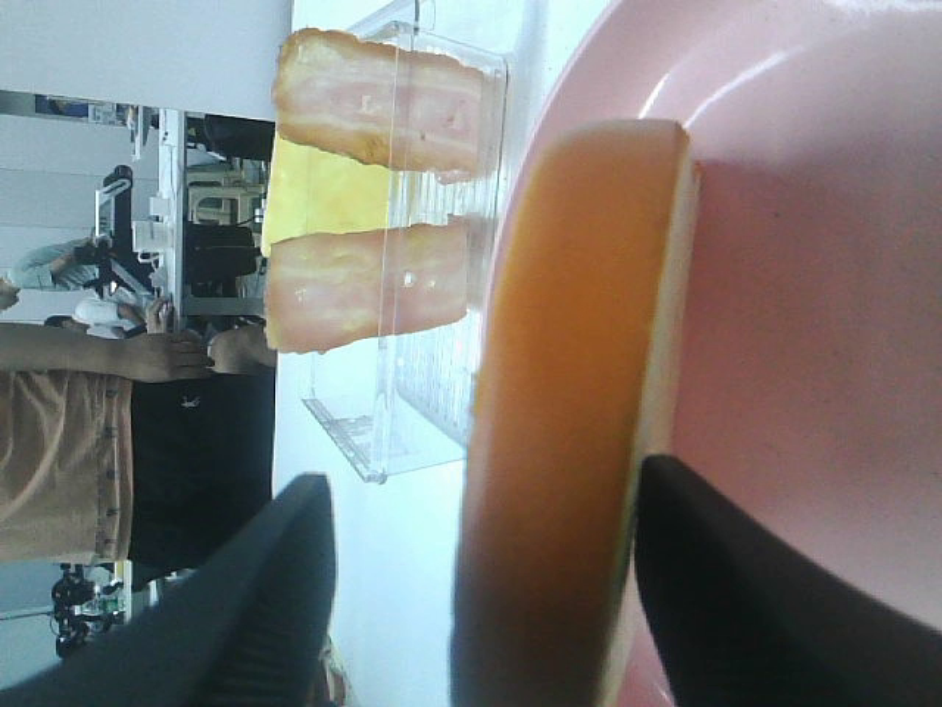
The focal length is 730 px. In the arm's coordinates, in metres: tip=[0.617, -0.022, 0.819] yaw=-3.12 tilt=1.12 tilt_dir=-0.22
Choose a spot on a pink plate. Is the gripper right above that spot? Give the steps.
Pink plate: at (805, 102)
Spot straight below the gripper: (832, 446)
Offset right in the picture ≈ -0.016 m
Offset up in the picture ≈ 0.074 m
Picture right, in the arm's axes = (cos(yaw), sin(yaw)) = (cos(-3.12), sin(-3.12)) = (-1.000, -0.022)
Picture up, in the arm's axes = (-sin(yaw), cos(yaw)) = (0.022, -1.000)
Move = offset right · picture right + offset up · picture up = -0.016 · (-1.000, -0.022) + 0.074 · (0.022, -1.000) = (0.018, -0.074) m
New position = tip + move = (0.617, -0.022) + (0.018, -0.074) = (0.635, -0.096) m
Length of the move = √(0.018² + (-0.074)²) = 0.076 m
Lined up (within 0.02 m)? 0.076 ≥ 0.02, so no
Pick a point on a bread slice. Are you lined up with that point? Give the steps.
Bread slice: at (577, 382)
Spot straight below the gripper: (832, 446)
Offset right in the picture ≈ 0.022 m, ignoring height (the point only appears left of the landing spot because of the viewpoint)
Offset up in the picture ≈ 0.027 m
Picture right, in the arm's axes = (cos(yaw), sin(yaw)) = (cos(-3.12), sin(-3.12)) = (-1.000, -0.022)
Picture up, in the arm's axes = (-sin(yaw), cos(yaw)) = (0.022, -1.000)
Move = offset right · picture right + offset up · picture up = 0.022 · (-1.000, -0.022) + 0.027 · (0.022, -1.000) = (-0.021, -0.027) m
New position = tip + move = (0.617, -0.022) + (-0.021, -0.027) = (0.596, -0.049) m
Length of the move = √((-0.021)² + (-0.027)²) = 0.034 m
Lined up (within 0.02 m)? 0.034 ≥ 0.02, so no
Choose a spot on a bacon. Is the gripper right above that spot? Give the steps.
Bacon: at (342, 89)
Spot straight below the gripper: (832, 446)
Offset right in the picture ≈ -0.166 m
Offset up in the picture ≈ 0.095 m
Picture right, in the arm's axes = (cos(yaw), sin(yaw)) = (cos(-3.12), sin(-3.12)) = (-1.000, -0.022)
Picture up, in the arm's axes = (-sin(yaw), cos(yaw)) = (0.022, -1.000)
Move = offset right · picture right + offset up · picture up = -0.166 · (-1.000, -0.022) + 0.095 · (0.022, -1.000) = (0.168, -0.091) m
New position = tip + move = (0.617, -0.022) + (0.168, -0.091) = (0.785, -0.113) m
Length of the move = √(0.168² + (-0.091)²) = 0.191 m
Lined up (within 0.02 m)? 0.191 ≥ 0.02, so no
